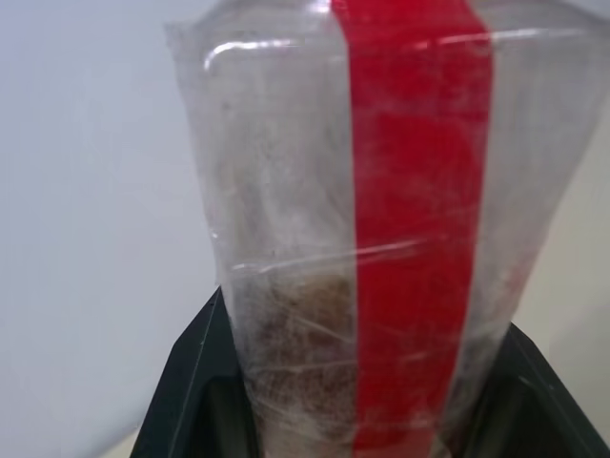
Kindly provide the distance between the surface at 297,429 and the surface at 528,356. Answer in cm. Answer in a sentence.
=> The vector from the surface at 297,429 to the surface at 528,356 has a length of 4.3 centimeters.
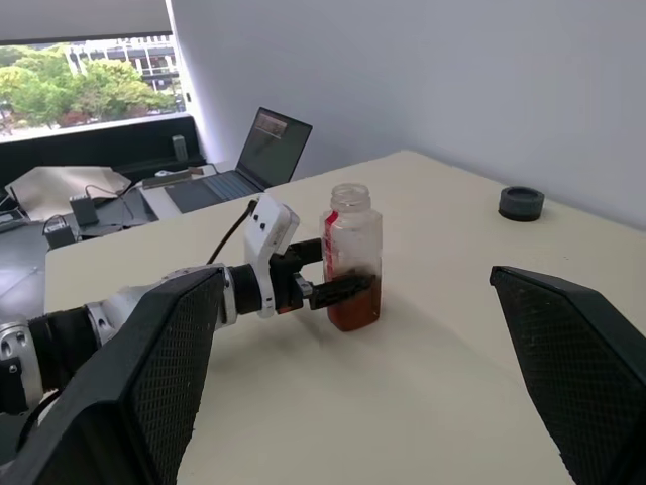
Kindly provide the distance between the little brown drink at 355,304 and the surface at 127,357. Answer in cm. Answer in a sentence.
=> The vector from the little brown drink at 355,304 to the surface at 127,357 has a length of 36.0 centimeters.
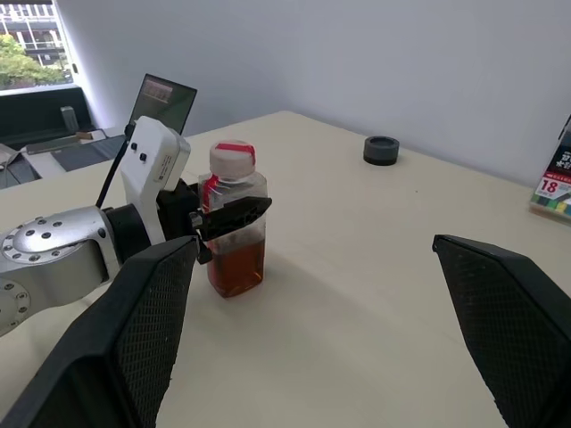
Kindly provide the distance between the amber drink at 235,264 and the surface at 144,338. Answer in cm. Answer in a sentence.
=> The vector from the amber drink at 235,264 to the surface at 144,338 has a length of 26.9 centimeters.
